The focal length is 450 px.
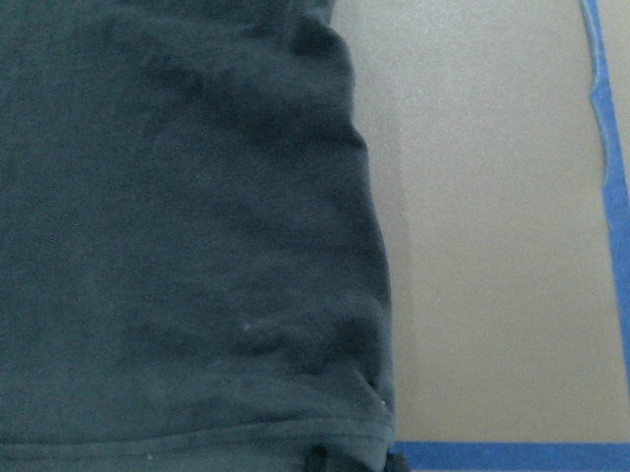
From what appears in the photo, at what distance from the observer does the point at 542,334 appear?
0.174 metres

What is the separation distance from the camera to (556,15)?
204mm

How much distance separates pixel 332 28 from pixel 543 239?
133 mm

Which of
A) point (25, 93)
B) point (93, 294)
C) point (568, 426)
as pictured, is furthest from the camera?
point (25, 93)

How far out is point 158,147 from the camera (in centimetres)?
20.4

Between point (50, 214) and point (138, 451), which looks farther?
point (50, 214)

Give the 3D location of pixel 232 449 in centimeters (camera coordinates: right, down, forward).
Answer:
(-3.0, 7.8, 16.5)

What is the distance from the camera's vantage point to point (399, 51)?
0.207 metres

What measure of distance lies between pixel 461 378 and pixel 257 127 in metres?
0.132

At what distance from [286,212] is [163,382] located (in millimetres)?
83

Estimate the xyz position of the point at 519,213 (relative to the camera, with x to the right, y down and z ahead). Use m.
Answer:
(0.083, -0.008, 0.186)

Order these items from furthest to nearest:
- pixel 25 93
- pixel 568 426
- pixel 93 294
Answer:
pixel 25 93, pixel 93 294, pixel 568 426

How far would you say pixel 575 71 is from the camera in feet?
0.647

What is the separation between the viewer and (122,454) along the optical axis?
0.564 feet

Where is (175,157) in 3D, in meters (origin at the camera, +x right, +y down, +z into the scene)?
(-0.062, -0.034, 0.202)

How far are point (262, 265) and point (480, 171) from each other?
0.326 ft

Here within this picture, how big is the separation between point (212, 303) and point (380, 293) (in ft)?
0.223

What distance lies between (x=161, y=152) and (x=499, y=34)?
0.160 metres

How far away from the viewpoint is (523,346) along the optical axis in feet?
0.571

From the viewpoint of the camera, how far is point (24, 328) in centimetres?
19.1

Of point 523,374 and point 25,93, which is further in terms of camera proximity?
point 25,93

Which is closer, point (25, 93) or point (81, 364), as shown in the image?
point (81, 364)

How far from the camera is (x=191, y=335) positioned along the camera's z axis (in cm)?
18.3
